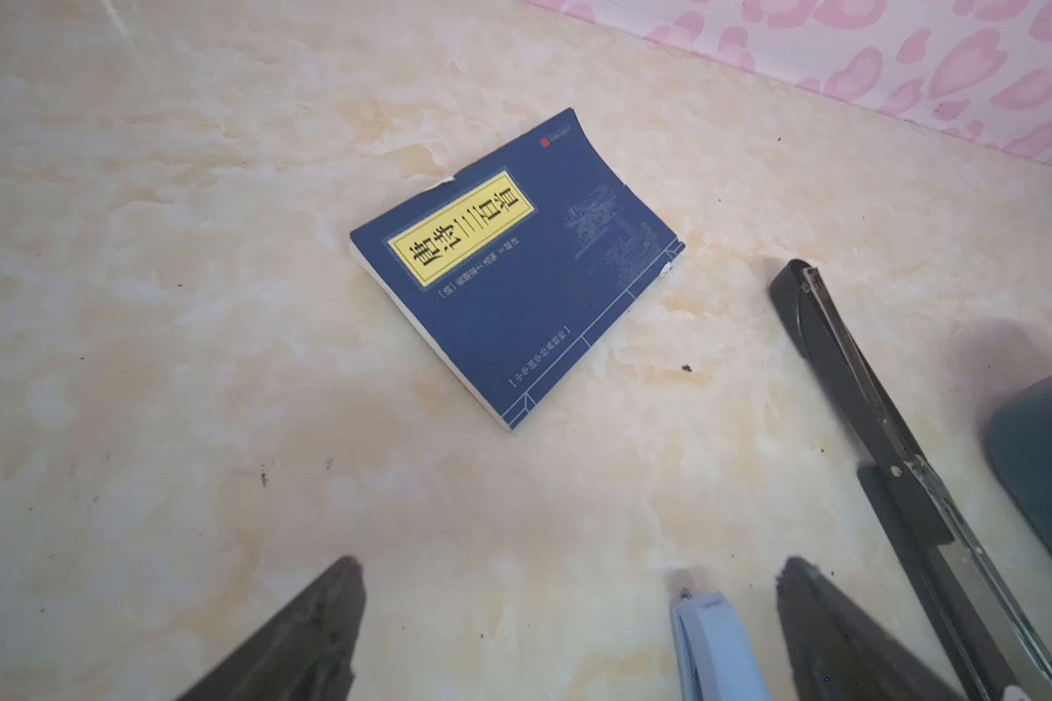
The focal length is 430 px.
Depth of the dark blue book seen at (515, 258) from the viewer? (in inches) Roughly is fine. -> Looks like 10 inches.
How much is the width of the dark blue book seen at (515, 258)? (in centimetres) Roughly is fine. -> Best guess: 13 centimetres.
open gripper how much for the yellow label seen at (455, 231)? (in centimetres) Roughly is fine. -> Just about 3 centimetres.
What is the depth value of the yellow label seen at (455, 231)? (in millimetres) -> About 255 millimetres from the camera.
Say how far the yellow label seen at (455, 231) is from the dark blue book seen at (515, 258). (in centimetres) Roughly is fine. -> My estimate is 4 centimetres.
